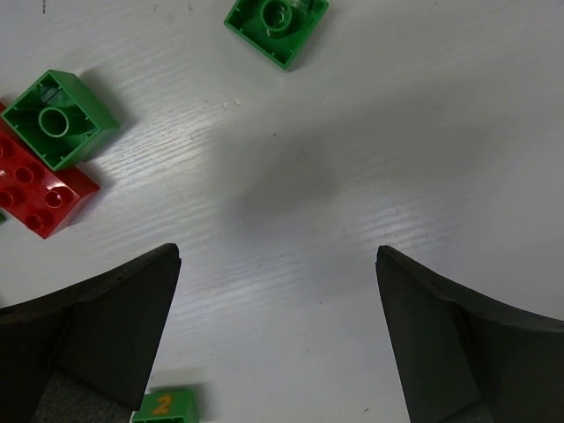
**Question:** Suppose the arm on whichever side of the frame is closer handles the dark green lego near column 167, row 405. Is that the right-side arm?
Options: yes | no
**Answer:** no

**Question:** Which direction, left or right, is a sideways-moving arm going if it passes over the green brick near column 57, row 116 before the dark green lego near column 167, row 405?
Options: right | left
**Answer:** right

